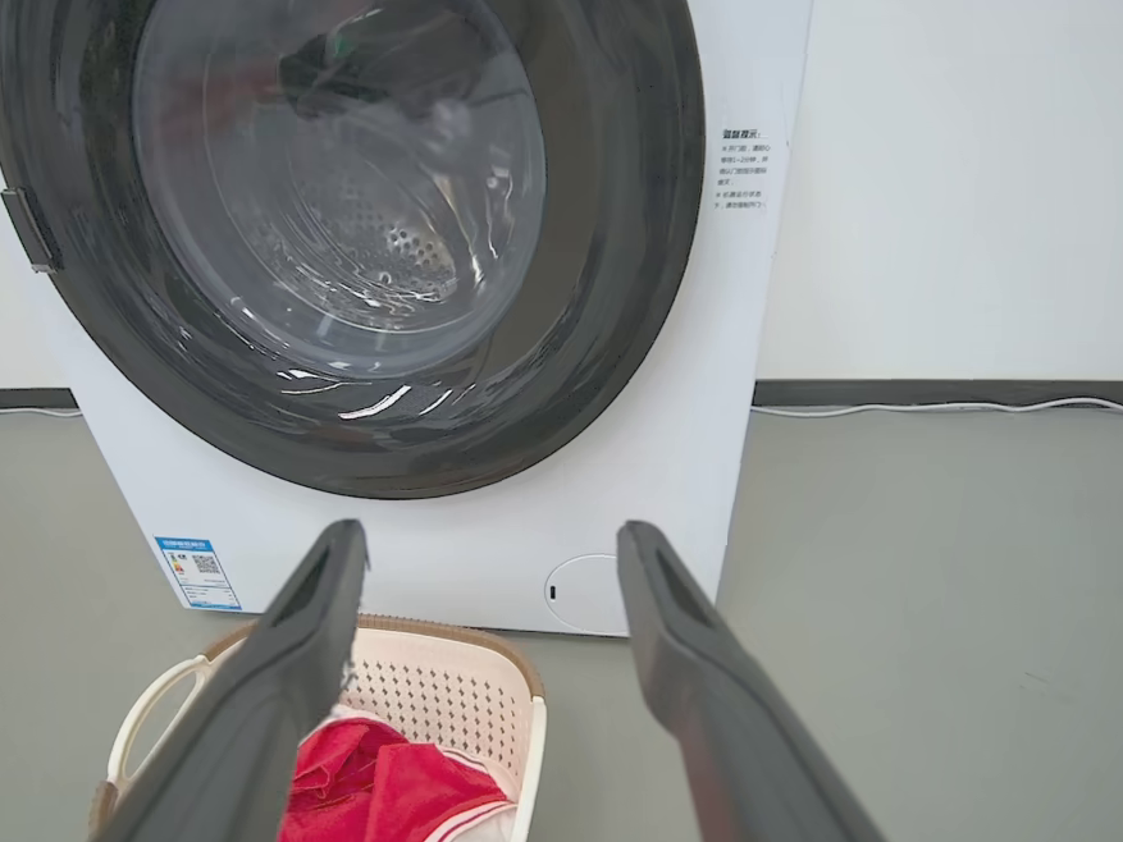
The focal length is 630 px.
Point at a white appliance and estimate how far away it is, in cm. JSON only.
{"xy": [393, 197], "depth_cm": 50.5}
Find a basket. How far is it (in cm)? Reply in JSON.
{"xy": [444, 680], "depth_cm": 55.0}
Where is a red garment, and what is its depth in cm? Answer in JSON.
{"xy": [382, 786], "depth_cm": 48.6}
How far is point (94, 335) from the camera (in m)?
0.545
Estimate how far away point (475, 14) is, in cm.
40.9
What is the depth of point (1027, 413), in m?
1.019
